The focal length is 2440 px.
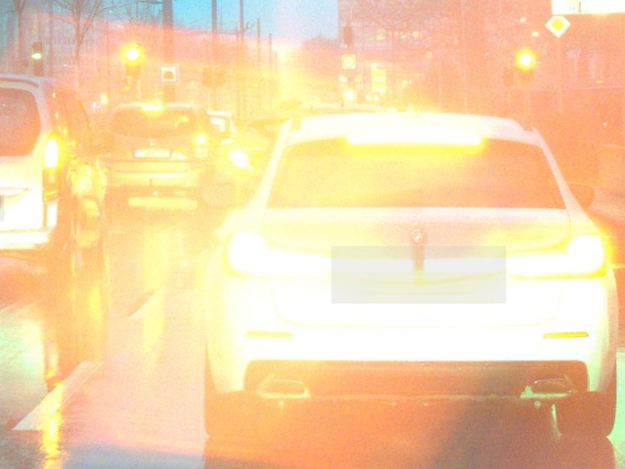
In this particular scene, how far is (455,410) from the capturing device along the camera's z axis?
10011 millimetres

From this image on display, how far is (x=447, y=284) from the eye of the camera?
10009mm

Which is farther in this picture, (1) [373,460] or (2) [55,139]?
(2) [55,139]

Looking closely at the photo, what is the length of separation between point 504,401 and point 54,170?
1086 centimetres

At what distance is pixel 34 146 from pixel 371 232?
10.7 m

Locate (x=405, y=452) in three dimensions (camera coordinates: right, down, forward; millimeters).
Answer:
(383, 884, 10016)

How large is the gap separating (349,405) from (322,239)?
0.68 meters

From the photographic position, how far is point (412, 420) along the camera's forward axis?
10445 millimetres

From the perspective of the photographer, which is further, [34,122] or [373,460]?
[34,122]

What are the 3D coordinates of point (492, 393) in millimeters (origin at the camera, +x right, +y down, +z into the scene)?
(735, 648, 10008)

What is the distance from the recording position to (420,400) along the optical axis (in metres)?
10.0

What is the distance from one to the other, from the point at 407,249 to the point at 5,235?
35.3 feet

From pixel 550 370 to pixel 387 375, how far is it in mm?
668

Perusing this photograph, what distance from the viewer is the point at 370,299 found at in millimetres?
9945

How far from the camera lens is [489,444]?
9994 mm

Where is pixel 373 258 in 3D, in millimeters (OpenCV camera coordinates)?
(251, 97, 9996)

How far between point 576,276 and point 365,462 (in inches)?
45.3

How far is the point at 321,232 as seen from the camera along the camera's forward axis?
10082mm

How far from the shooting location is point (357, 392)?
1006 cm

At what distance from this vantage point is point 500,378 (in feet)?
32.8

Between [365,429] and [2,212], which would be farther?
[2,212]
